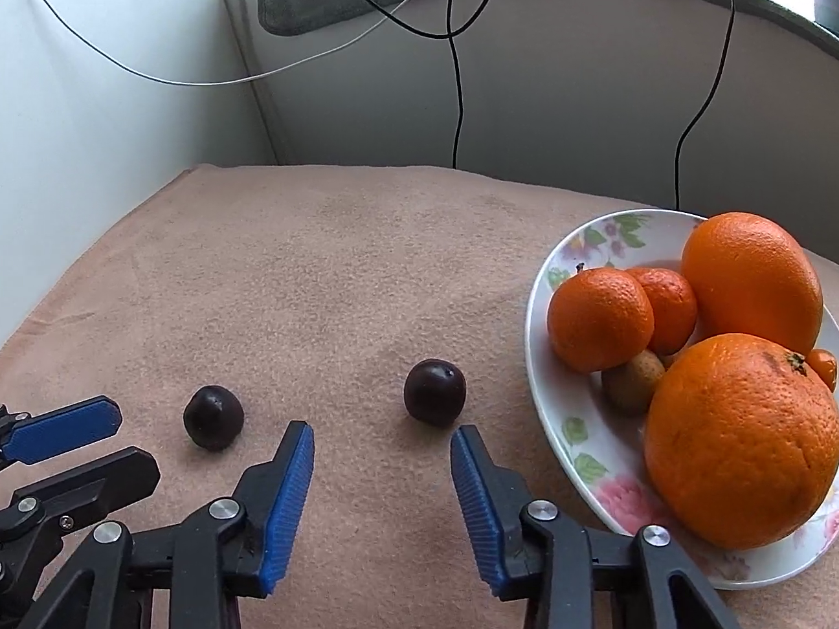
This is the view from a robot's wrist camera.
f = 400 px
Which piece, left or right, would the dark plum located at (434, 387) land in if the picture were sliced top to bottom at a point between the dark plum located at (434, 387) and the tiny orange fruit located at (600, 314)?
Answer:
left
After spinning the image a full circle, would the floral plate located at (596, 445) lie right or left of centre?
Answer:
right
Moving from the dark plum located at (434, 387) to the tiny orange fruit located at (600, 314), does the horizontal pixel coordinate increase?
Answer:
yes
